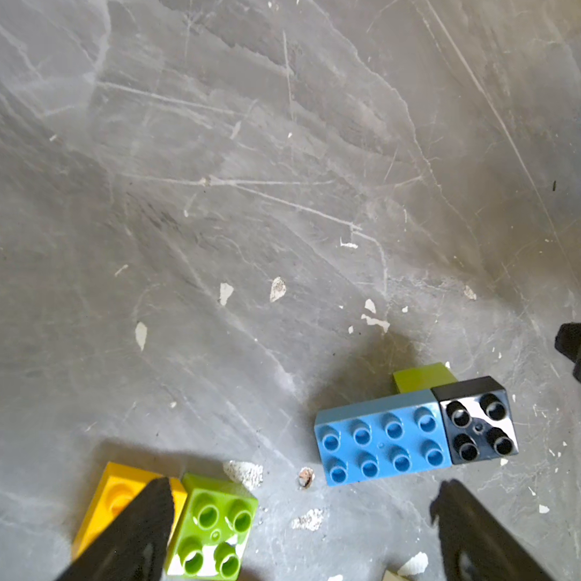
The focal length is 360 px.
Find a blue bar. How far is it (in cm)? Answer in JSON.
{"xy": [380, 443], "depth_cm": 17.9}
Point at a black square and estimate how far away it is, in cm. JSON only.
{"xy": [477, 427], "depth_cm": 17.7}
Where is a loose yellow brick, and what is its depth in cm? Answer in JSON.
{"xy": [116, 497], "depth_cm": 13.5}
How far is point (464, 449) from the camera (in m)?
0.176
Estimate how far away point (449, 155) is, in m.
0.282
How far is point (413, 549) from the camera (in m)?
0.231
